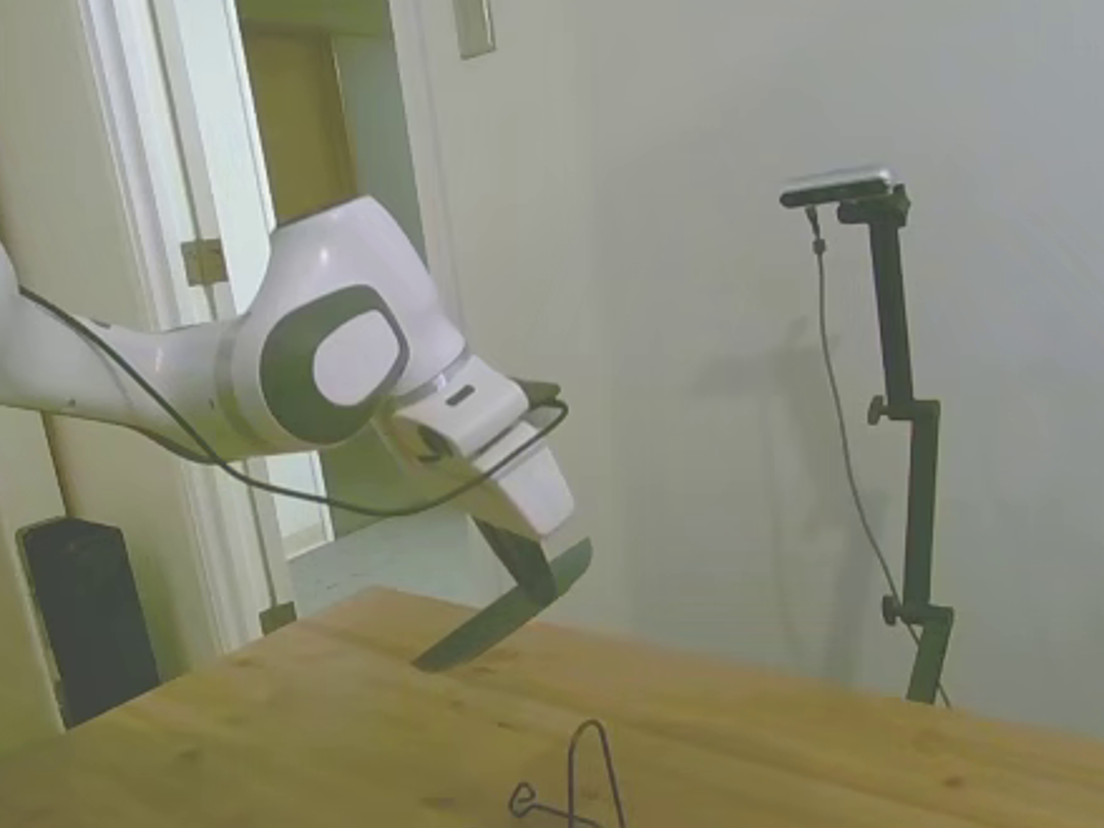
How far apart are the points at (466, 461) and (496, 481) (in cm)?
2.6
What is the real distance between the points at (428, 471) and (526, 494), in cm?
13.6
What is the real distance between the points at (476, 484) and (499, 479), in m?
0.056
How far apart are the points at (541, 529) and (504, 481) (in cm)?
4.4
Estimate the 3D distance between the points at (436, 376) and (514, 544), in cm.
15.3
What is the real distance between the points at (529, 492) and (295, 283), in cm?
19.9
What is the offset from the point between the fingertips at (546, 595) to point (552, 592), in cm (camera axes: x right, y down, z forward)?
0.4, -0.3, -0.9
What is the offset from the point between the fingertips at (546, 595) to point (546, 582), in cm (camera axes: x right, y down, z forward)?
0.0, -1.2, -1.5
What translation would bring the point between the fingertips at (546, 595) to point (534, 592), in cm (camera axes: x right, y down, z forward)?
-1.0, -0.4, -2.0
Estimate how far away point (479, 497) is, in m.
0.709
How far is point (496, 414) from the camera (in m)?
0.645
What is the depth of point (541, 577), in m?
0.775
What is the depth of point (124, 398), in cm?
62.2
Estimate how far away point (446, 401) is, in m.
0.665
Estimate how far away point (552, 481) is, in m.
0.661
